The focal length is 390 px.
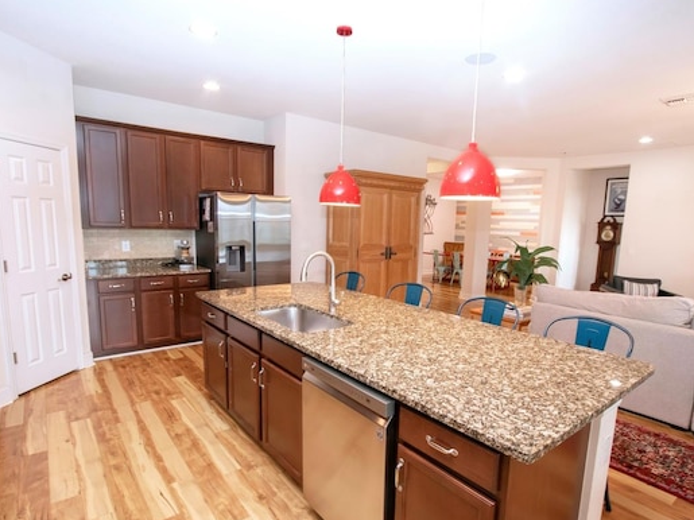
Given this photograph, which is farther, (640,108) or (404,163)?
(404,163)

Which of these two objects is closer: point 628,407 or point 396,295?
point 628,407

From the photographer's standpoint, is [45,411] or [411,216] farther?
[411,216]

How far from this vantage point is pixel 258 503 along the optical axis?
203 cm

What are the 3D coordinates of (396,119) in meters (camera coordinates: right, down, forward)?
(0.62, -1.72, 4.73)

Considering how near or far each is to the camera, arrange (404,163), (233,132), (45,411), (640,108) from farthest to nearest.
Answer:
(404,163) > (233,132) > (640,108) > (45,411)

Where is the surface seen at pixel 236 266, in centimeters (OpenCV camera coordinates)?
(-123, 7, 437)

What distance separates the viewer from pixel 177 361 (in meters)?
3.94

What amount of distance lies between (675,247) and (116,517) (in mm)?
7379

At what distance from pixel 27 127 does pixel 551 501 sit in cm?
415

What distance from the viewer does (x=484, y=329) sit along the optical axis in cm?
213

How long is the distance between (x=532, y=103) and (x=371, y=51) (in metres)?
1.99

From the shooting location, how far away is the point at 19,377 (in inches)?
124

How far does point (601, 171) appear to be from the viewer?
7345 millimetres

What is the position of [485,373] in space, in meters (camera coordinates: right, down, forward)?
(0.55, 0.45, 1.49)

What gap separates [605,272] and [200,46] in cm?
724

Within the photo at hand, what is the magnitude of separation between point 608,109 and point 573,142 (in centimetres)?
165

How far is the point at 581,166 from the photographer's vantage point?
21.4 feet

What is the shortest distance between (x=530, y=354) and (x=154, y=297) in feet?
12.3

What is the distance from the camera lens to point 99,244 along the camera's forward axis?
14.1 ft

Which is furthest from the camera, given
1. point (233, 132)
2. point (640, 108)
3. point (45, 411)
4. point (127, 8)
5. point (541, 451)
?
point (233, 132)

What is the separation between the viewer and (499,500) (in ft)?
3.56

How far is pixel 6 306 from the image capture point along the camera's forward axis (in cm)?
306
